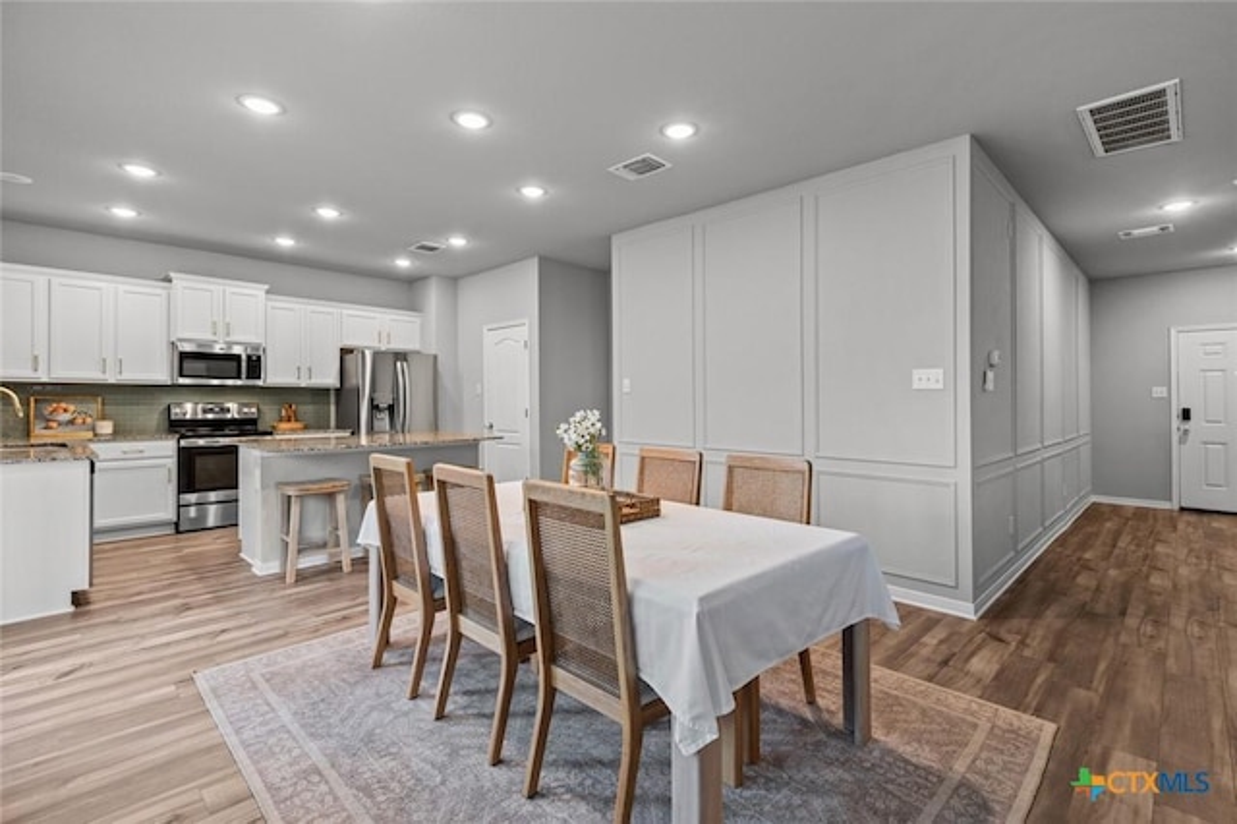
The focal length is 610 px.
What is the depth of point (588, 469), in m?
2.531
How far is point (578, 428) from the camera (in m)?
2.506
